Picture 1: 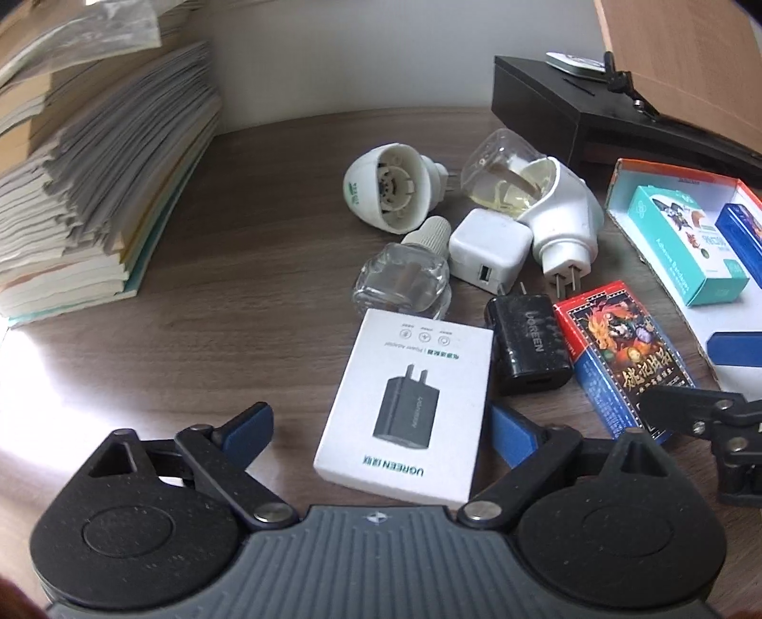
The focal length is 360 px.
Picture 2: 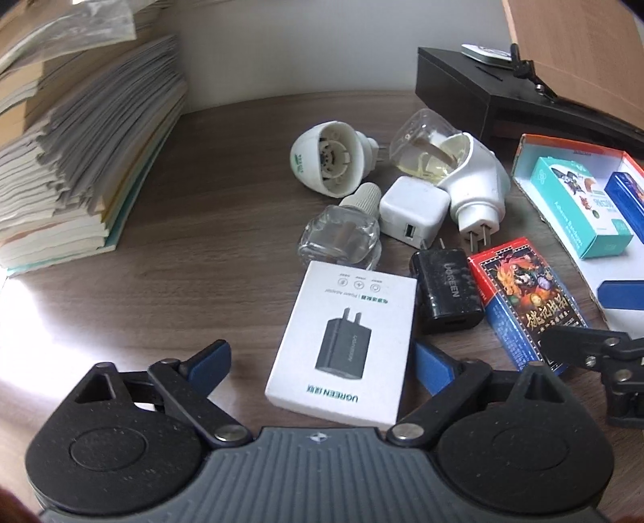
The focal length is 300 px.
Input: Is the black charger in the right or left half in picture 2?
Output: right
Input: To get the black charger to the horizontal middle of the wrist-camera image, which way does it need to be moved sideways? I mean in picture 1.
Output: left
